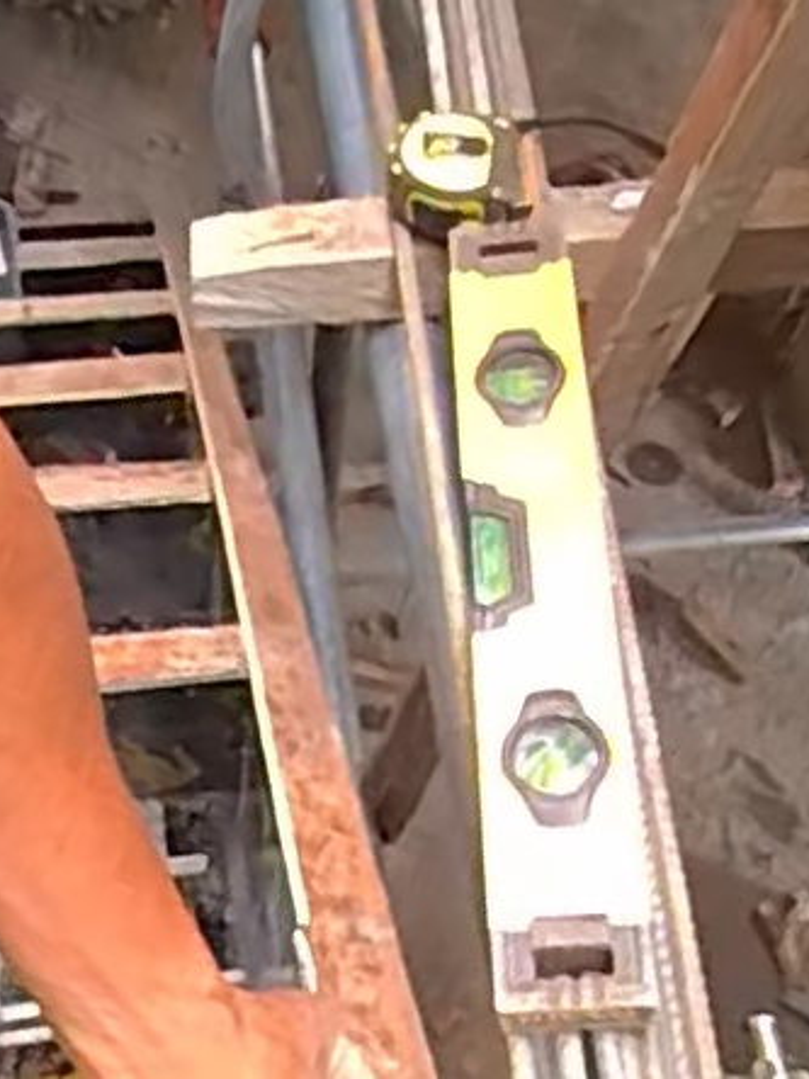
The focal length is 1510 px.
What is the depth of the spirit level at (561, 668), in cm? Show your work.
Edges: (504, 225), (581, 1008)
Actual span ≈ 34.4 cm
Span in the image = √((581 − 504)² + (1008 − 225)²) = 787 px
Depth = focal length × actual span / span in the image = 1510 × 34.4 / 787 = 66.0 cm
